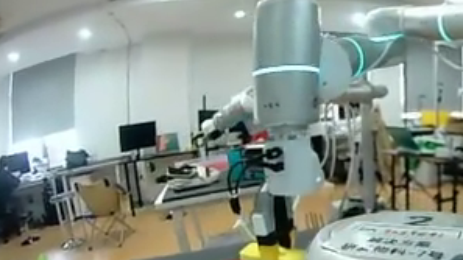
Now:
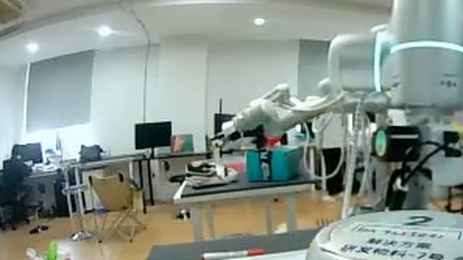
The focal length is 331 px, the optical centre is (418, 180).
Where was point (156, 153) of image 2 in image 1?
[142, 154]
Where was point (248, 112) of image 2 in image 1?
[227, 109]
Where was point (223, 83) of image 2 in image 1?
[207, 78]
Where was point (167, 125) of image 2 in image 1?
[151, 125]
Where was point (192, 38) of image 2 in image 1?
[173, 35]
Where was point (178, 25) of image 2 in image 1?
[158, 23]
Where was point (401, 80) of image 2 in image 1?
moved
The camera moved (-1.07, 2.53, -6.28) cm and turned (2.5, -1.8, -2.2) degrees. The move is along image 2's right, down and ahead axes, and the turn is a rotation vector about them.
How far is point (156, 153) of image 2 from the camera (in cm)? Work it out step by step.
In image 1: (142, 154)
Lens distortion: too large to triangulate
Depth: about 348.9 cm
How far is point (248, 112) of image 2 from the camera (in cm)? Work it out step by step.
In image 1: (227, 109)
Lens distortion: too large to triangulate
Depth: about 152.3 cm
